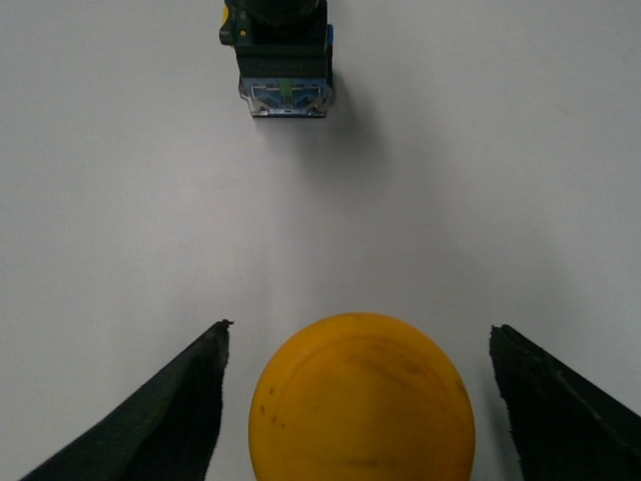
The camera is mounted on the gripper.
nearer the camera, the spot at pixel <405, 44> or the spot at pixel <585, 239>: the spot at pixel <585, 239>
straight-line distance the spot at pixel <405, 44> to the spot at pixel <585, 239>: 4.6 in
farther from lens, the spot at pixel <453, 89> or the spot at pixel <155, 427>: the spot at pixel <453, 89>
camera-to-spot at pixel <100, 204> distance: 6.2 in
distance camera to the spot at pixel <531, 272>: 6.0 in
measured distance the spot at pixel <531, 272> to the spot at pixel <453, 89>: 3.4 in
